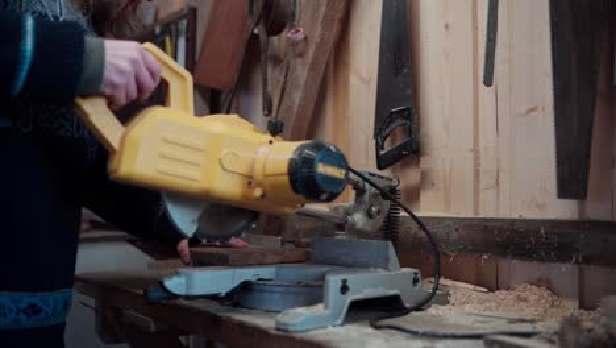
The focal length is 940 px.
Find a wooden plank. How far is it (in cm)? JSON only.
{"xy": [246, 256], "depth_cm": 175.8}
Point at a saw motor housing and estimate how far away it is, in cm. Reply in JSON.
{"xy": [213, 152], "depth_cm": 150.0}
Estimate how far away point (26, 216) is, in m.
1.521
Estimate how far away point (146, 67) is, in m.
1.481
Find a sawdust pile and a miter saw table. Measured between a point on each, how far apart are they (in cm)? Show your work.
Sawdust pile: at (513, 303), depth ~ 173.9 cm
Miter saw table: at (319, 276), depth ~ 164.6 cm
Gap in the image plane ~ 36.5 cm
Depth gap = 173.9 - 164.6 = 9.3 cm
Total distance = sqrt(gap in the image plane**2 + depth gap**2) = sqrt(36.5**2 + 9.3**2) = 37.7 cm
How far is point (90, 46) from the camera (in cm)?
143.0
